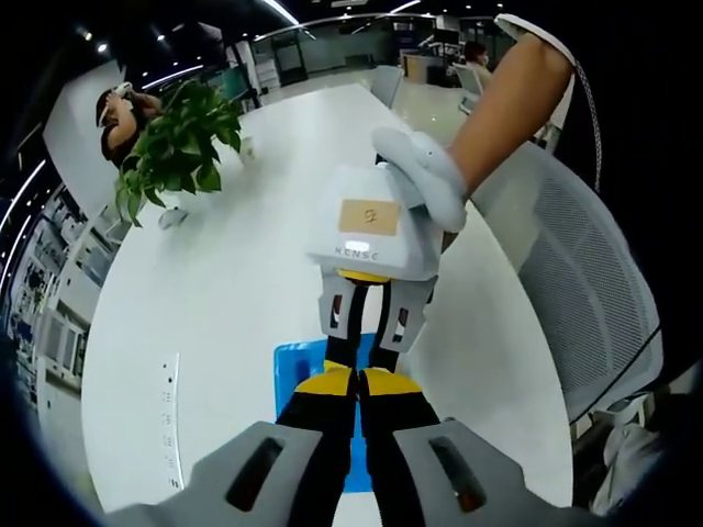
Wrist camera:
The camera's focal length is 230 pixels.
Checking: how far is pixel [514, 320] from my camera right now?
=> approximately 258 millimetres
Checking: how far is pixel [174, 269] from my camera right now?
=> approximately 417 millimetres
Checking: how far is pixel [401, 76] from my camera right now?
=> approximately 720 millimetres
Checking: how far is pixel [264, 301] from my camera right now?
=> approximately 336 millimetres
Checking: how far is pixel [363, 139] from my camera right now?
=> approximately 608 millimetres
